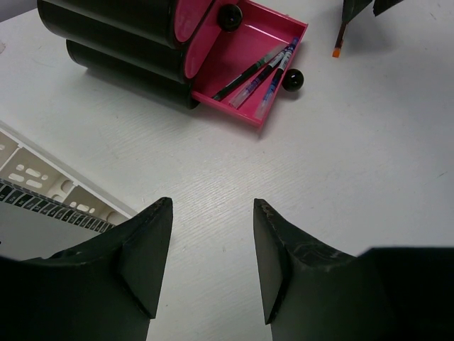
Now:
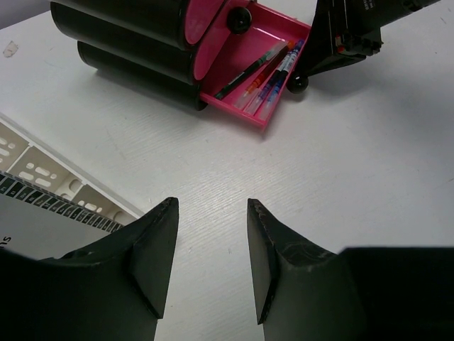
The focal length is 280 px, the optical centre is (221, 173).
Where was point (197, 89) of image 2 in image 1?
[189, 87]
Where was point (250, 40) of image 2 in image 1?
[243, 38]
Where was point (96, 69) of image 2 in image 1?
[86, 68]
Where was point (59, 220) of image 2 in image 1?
[51, 223]
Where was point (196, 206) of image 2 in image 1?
[190, 205]
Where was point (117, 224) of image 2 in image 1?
[110, 225]
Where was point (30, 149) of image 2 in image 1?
[20, 150]
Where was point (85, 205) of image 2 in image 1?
[77, 206]
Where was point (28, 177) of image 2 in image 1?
[19, 178]
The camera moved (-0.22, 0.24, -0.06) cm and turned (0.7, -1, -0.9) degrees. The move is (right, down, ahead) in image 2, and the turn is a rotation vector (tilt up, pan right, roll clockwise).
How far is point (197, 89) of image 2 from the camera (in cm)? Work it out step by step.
Match in image 1: (189, 87)
Lens distortion: small
With the camera's turn undone = (189, 87) rotated by (-0.7, 1, 0.9) degrees = (195, 90)
Shift in x = 195 − 197 = -2 px, too small to triangulate
Depth ≈ 35.0 cm
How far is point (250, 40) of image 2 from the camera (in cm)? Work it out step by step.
Match in image 1: (243, 38)
Lens distortion: small
With the camera's turn undone = (243, 38) rotated by (-0.7, 1, 0.9) degrees = (250, 42)
Shift in y = 42 − 40 = 2 px, too small to triangulate
Depth ≈ 42.3 cm
